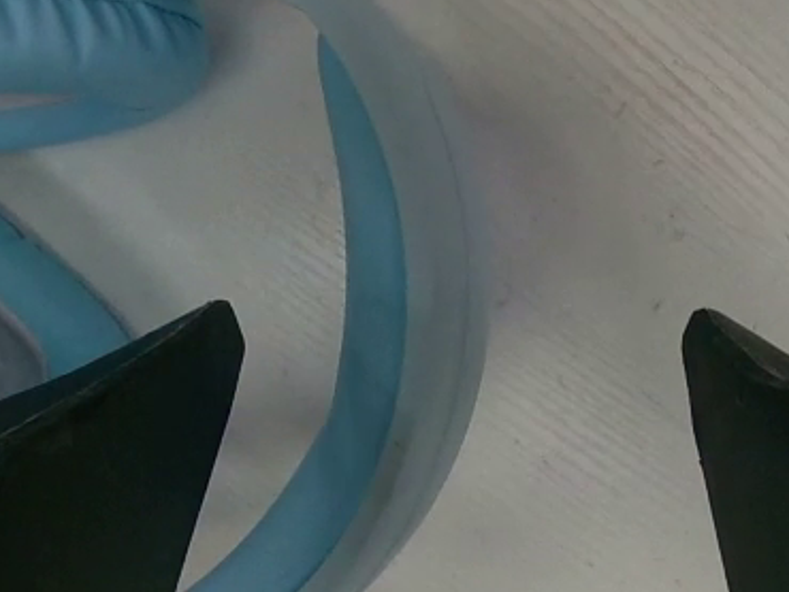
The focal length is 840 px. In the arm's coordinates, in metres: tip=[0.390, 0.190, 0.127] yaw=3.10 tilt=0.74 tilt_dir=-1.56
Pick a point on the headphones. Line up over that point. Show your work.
Headphones: pixel (5, 9)
Where the gripper would land: (465, 312)
Error right in the image ≈ -0.094 m
Error up in the image ≈ 0.058 m
Image right, in the arm's axes = (cos(yaw), sin(yaw)) = (cos(3.10), sin(3.10)) = (-0.999, 0.042)
Image up, in the arm's axes = (-sin(yaw), cos(yaw)) = (-0.042, -0.999)
Move = error right × image right + error up × image up = -0.094 × (-0.999, 0.042) + 0.058 × (-0.042, -0.999) = (0.091, -0.062) m
Goal = tip + move = (0.390, 0.190) + (0.091, -0.062) = (0.481, 0.128) m
Distance to move = √(0.091² + (-0.062)²) = 0.110 m
Lined up already (within 0.02 m)? 0.110 ≥ 0.02, so no
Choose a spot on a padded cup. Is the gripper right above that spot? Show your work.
Padded cup: pixel (107, 50)
Where the gripper would land: (465, 312)
Error right in the image ≈ -0.079 m
Error up in the image ≈ 0.051 m
Image right, in the arm's axes = (cos(yaw), sin(yaw)) = (cos(3.10), sin(3.10)) = (-0.999, 0.042)
Image up, in the arm's axes = (-sin(yaw), cos(yaw)) = (-0.042, -0.999)
Move = error right × image right + error up × image up = -0.079 × (-0.999, 0.042) + 0.051 × (-0.042, -0.999) = (0.077, -0.054) m
Goal = tip + move = (0.390, 0.190) + (0.077, -0.054) = (0.467, 0.136) m
Distance to move = √(0.077² + (-0.054)²) = 0.094 m
Lined up (within 0.02 m)? 0.094 ≥ 0.02, so no
